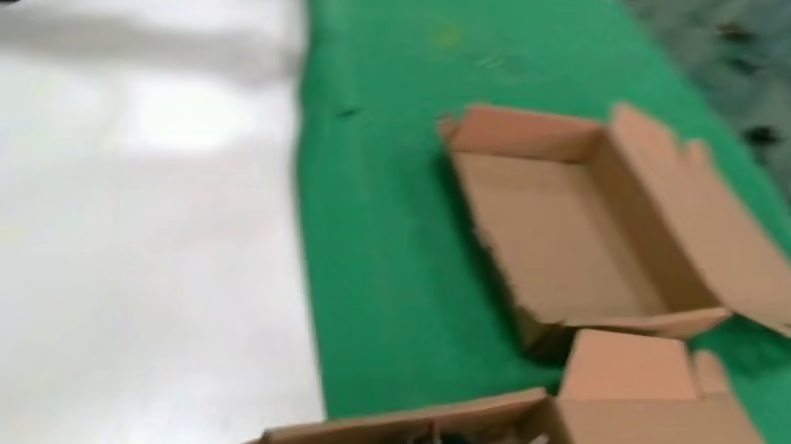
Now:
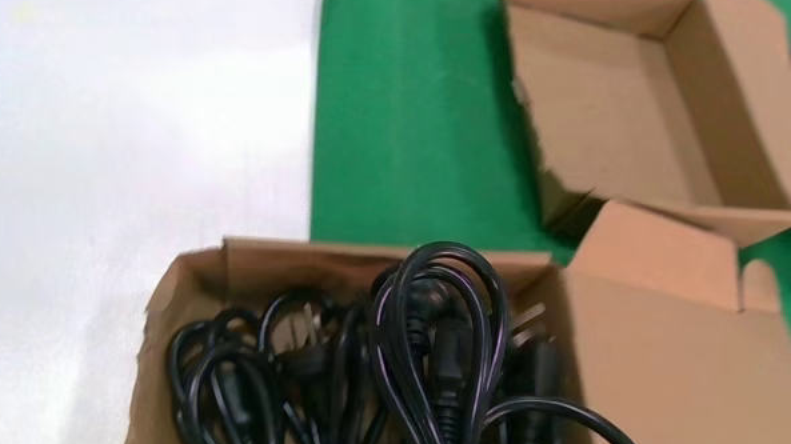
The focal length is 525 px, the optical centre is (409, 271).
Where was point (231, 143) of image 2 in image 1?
[237, 322]
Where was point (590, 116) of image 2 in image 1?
[539, 241]
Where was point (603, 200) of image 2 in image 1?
[573, 328]
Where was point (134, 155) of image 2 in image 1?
[149, 349]
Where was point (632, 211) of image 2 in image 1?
[599, 334]
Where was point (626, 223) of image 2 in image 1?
[597, 347]
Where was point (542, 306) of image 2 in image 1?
[544, 436]
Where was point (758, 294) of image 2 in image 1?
[710, 379]
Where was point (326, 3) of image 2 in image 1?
[298, 174]
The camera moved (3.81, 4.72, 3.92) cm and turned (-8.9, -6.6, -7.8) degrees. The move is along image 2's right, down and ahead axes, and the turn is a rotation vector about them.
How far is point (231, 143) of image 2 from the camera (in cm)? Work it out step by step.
Same point in image 1: (237, 322)
Lens distortion: small
Corrected for the turn = (237, 322) rotated by (8.9, 6.6, 7.8) degrees = (302, 221)
Parallax in y = 221 − 143 = 78 px
Pixels from centre = 221 − 271 = -50 px
Depth = (focal length × move down − pixels from centre × move ahead) / parallax = (525 × 4.72 − (-50) × 3.92) / 78 = (2478 − (-196)) / 78 = 2674 / 78 = 34.3 cm
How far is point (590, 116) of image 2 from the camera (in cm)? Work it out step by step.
Same point in image 1: (539, 241)
Lens distortion: small
Corrected for the turn = (539, 241) rotated by (8.9, 6.6, 7.8) degrees = (617, 179)
Parallax in y = 179 − 116 = 63 px
Pixels from centre = 179 − 271 = -92 px
Depth = (focal length × move down − pixels from centre × move ahead) / parallax = (525 × 4.72 − (-92) × 3.92) / 63 = (2478 − (-360.64)) / 63 = 2838.64 / 63 = 45.1 cm
